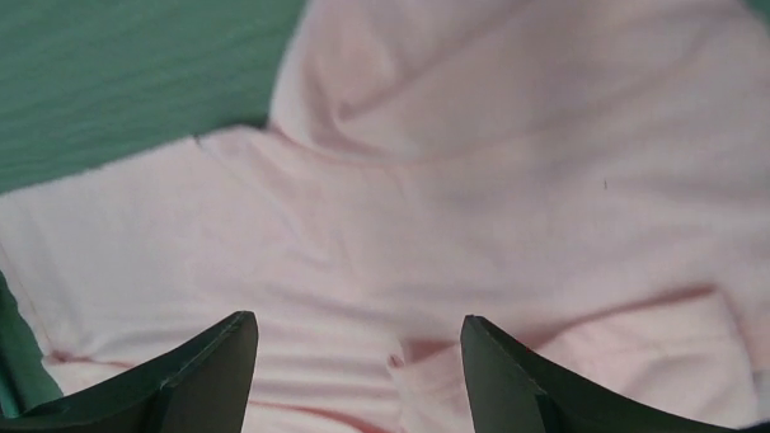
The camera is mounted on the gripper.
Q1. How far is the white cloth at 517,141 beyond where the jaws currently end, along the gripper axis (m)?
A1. 0.090 metres

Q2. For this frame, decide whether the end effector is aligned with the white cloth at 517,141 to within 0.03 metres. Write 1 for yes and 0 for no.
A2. 0

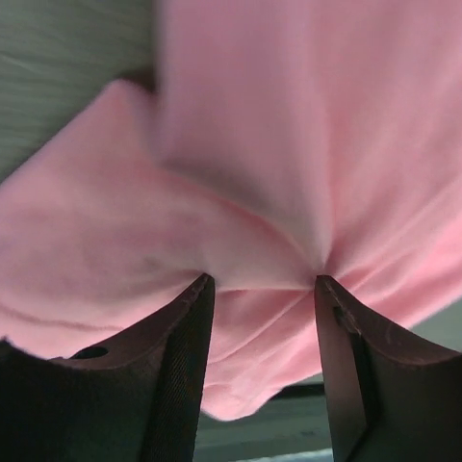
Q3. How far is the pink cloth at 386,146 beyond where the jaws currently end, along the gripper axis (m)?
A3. 0.017 metres

